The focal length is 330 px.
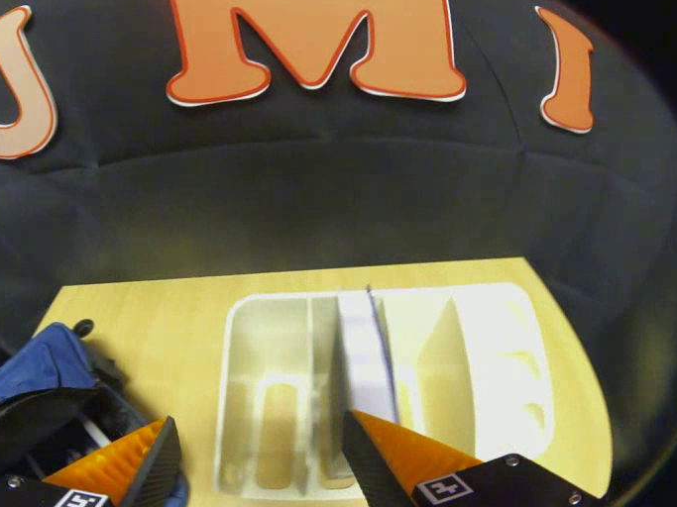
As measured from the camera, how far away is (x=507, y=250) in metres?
0.660

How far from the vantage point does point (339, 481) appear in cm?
30.0

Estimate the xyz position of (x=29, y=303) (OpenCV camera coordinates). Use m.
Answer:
(-0.627, 0.102, 0.414)

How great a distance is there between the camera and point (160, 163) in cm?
36.7

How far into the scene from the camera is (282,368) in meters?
0.401

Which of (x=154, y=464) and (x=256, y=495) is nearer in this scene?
(x=154, y=464)

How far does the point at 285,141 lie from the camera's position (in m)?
0.383

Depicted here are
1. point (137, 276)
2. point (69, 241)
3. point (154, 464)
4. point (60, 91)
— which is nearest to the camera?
point (154, 464)

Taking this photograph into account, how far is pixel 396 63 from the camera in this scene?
1.009ft

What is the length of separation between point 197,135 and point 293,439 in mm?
460

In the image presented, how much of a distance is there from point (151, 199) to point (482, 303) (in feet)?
1.561

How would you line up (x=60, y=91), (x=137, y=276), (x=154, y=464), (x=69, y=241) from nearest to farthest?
(x=154, y=464), (x=60, y=91), (x=69, y=241), (x=137, y=276)

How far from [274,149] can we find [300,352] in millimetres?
298

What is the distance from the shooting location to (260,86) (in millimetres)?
311

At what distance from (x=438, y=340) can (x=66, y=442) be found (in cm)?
50.0

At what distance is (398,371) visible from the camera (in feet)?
1.393

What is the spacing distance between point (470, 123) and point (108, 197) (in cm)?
55.2

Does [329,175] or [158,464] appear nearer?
[158,464]

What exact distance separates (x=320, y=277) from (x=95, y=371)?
430mm

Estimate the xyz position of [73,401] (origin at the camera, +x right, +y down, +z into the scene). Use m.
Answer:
(-0.281, 0.186, 0.221)

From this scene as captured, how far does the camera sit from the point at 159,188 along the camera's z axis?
0.399m

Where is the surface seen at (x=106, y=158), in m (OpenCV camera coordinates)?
(-0.304, -0.163, 0.336)

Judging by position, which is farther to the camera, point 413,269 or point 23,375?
point 413,269
